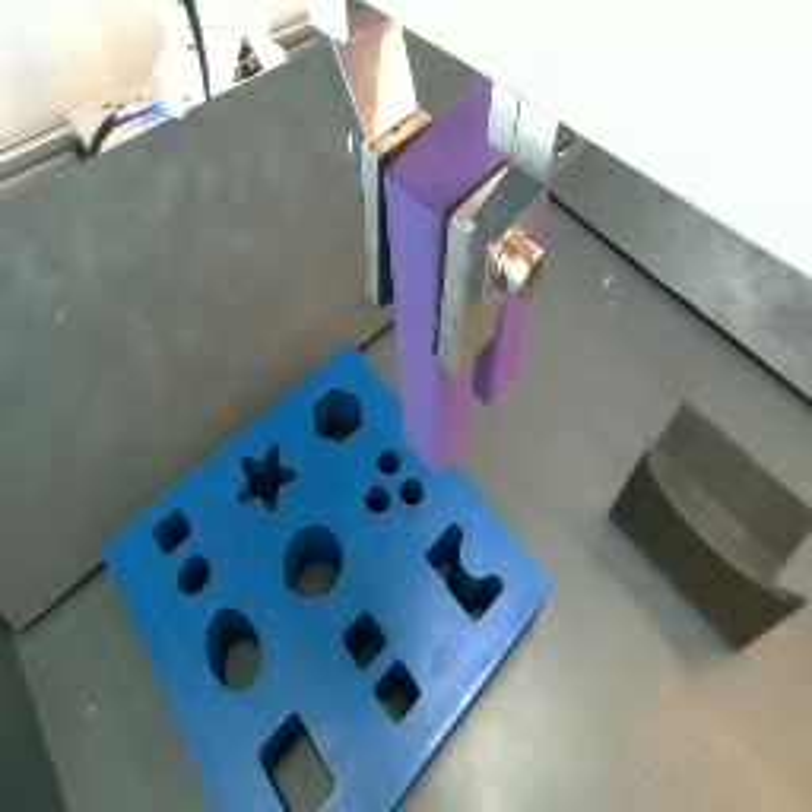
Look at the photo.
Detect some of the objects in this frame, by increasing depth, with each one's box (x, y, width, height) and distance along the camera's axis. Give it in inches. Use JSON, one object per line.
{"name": "blue shape sorter board", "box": [105, 349, 444, 463], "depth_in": 13.5}
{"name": "dark gray curved block", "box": [609, 403, 203, 247], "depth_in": 16.7}

